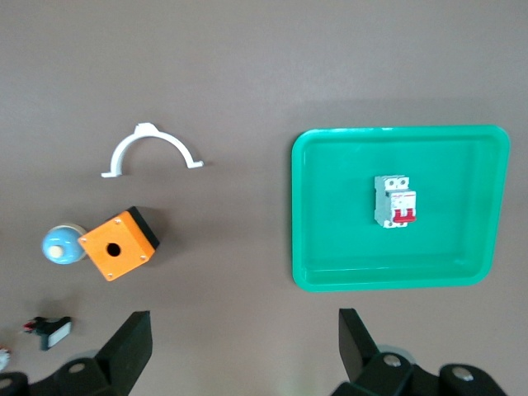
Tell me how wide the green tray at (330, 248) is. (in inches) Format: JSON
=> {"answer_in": 13.1}
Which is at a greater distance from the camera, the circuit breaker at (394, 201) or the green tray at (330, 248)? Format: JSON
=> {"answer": "green tray"}
